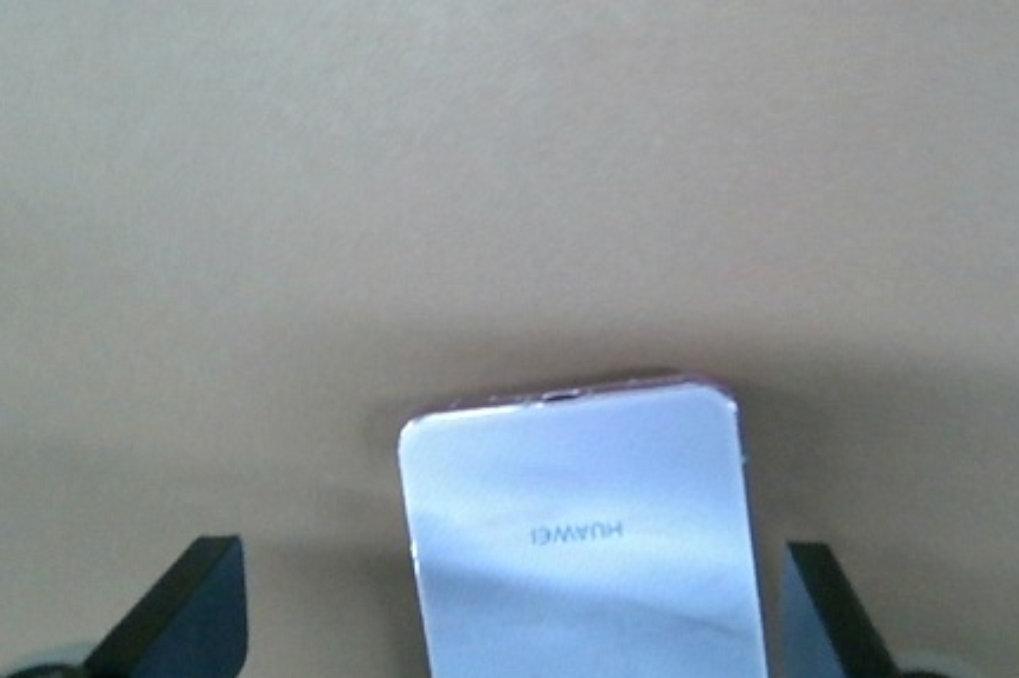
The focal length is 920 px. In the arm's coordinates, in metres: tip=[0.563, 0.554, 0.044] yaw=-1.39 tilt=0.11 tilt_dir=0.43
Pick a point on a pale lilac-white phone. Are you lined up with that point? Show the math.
Pale lilac-white phone: pixel (588, 610)
Going straight down, the gripper lands at: (529, 530)
Offset right in the image ~ 0.011 m
Offset up in the image ~ -0.016 m
Image right, in the arm's axes = (cos(yaw), sin(yaw)) = (cos(-1.39), sin(-1.39)) = (0.180, -0.984)
Image up, in the arm's axes = (-sin(yaw), cos(yaw)) = (0.984, 0.180)
Move = offset right * image right + offset up * image up = 0.011 * (0.180, -0.984) + (-0.016) * (0.984, 0.180) = (-0.014, -0.014) m
Target = tip + move = (0.563, 0.554) + (-0.014, -0.014) = (0.549, 0.540) m
Length of the move = sqrt((-0.014)**2 + (-0.014)**2) = 0.01980 m
Lined up (within 0.02 m)? 0.01980 < 0.02, so yes
